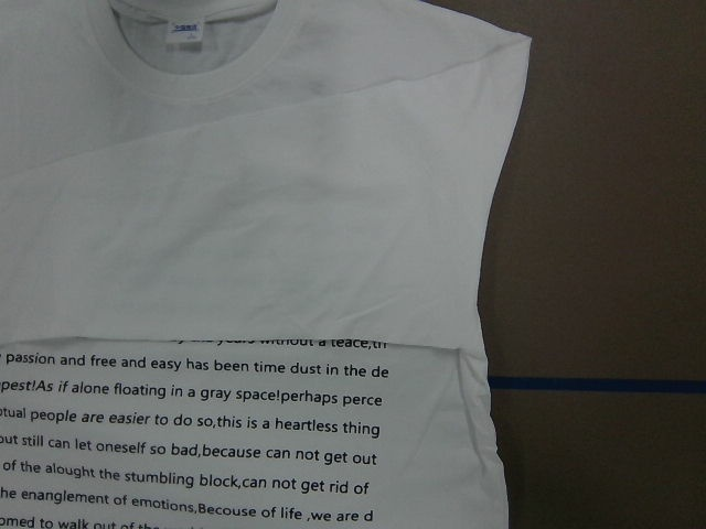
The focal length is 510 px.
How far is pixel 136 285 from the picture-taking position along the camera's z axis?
414 mm

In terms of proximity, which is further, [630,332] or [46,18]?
[46,18]

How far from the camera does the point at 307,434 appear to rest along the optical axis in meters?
0.405

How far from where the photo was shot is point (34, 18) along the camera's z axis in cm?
42.7

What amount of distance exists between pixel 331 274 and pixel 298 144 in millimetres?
109

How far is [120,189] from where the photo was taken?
0.418m

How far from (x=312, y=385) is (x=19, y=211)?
0.282 meters

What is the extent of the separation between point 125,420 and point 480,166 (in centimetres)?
35.1

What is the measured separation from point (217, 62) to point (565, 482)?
438mm

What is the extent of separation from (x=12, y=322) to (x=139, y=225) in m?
0.132

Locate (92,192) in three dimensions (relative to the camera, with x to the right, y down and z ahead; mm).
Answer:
(-216, -58, 419)

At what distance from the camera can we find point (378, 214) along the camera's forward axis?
16.11 inches

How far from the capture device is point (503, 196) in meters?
0.407

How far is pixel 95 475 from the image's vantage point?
410 mm

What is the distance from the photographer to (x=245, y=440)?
1.332ft

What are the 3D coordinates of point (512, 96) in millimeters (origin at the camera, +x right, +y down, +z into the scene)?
(126, -133, 408)

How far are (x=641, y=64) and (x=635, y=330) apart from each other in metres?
0.211

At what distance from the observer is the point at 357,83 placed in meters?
0.415

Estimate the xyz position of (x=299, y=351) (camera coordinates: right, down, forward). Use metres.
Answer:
(-0.044, 0.070, 0.406)
